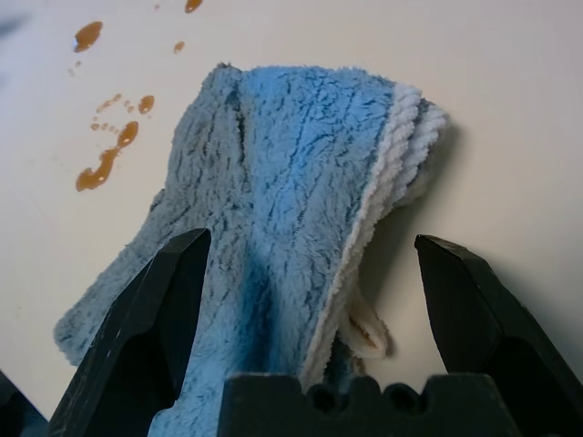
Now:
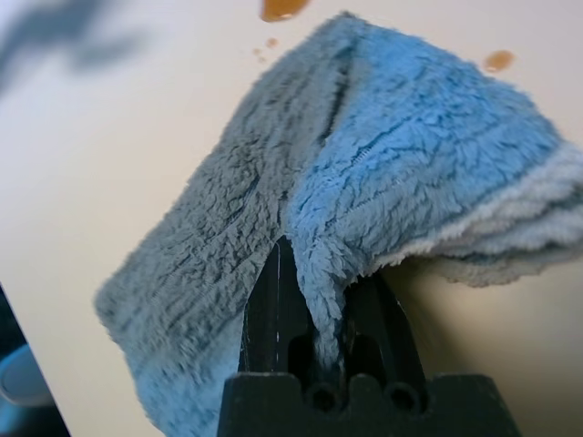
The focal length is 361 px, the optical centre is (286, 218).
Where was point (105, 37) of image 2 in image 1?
out of view
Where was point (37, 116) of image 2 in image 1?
out of view
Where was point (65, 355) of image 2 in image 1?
out of view
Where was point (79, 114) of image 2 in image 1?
out of view
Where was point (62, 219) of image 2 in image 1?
out of view
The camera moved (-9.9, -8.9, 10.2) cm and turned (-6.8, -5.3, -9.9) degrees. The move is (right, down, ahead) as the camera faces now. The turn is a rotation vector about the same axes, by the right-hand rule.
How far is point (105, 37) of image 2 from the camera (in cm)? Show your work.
Match in image 1: out of view, so can't triangulate
Depth ≈ 25.2 cm
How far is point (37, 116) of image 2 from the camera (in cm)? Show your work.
Match in image 1: out of view, so can't triangulate
Depth ≈ 26.0 cm
